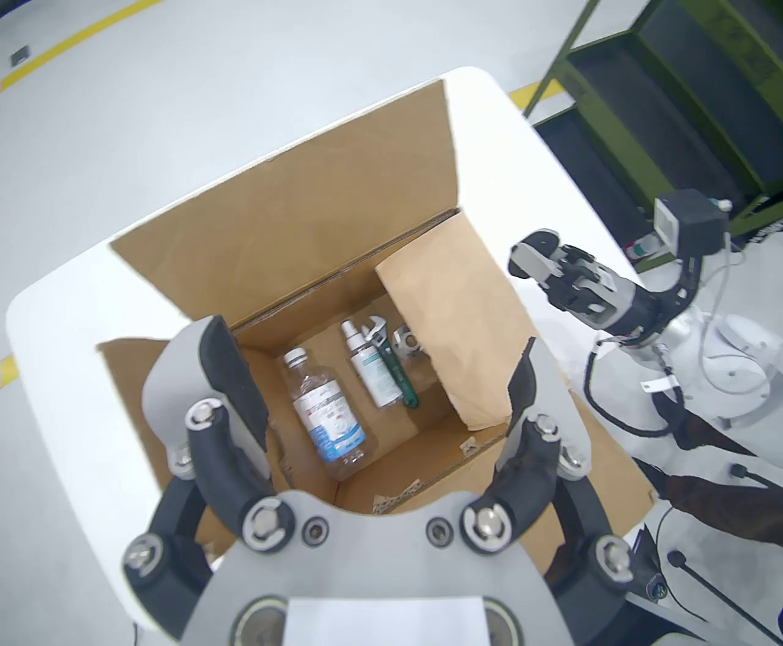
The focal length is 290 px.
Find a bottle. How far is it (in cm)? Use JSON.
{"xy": [335, 431], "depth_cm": 37.2}
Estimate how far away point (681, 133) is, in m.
0.78
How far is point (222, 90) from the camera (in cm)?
123.1
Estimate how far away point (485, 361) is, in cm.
30.1
